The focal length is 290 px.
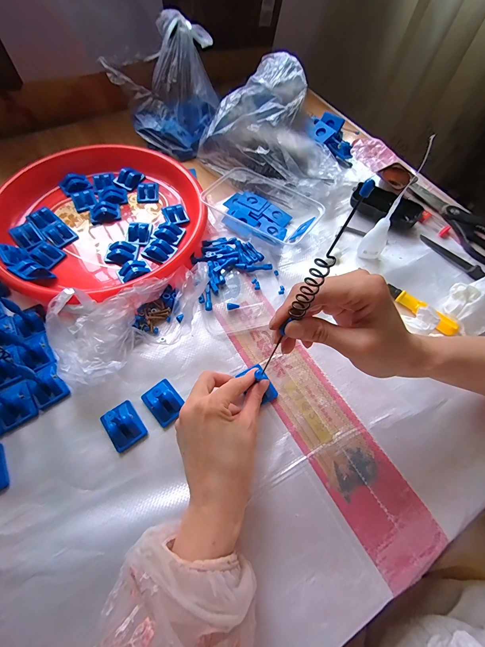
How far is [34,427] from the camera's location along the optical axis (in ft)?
1.017

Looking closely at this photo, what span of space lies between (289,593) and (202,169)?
1.946ft

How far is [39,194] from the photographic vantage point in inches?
17.99

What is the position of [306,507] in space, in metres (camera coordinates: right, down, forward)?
(0.062, 0.179, 0.284)

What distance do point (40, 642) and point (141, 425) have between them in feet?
0.560

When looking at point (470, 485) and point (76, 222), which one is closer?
point (470, 485)

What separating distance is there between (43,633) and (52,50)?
0.811m

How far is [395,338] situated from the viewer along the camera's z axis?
22.6 centimetres

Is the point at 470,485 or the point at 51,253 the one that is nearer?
the point at 470,485

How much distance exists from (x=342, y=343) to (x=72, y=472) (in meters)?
0.288

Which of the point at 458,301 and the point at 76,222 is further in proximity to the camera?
the point at 76,222

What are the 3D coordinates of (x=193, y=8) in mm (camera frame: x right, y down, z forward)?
(-93, -601, 558)

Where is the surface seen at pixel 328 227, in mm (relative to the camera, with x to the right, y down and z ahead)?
(138, -154, 470)

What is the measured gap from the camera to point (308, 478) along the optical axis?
297 millimetres

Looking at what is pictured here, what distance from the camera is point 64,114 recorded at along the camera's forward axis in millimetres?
572

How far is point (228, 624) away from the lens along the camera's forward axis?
7.46 inches

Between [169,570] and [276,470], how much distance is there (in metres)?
0.131

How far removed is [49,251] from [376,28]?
3.270 feet

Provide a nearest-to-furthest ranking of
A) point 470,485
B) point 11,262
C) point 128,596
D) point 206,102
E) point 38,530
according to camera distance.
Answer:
point 128,596
point 38,530
point 470,485
point 11,262
point 206,102

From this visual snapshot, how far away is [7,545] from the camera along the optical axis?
25.9cm

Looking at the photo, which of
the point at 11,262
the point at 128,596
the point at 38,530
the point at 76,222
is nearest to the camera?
the point at 128,596

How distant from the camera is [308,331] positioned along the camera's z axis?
225 millimetres

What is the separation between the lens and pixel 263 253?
432mm
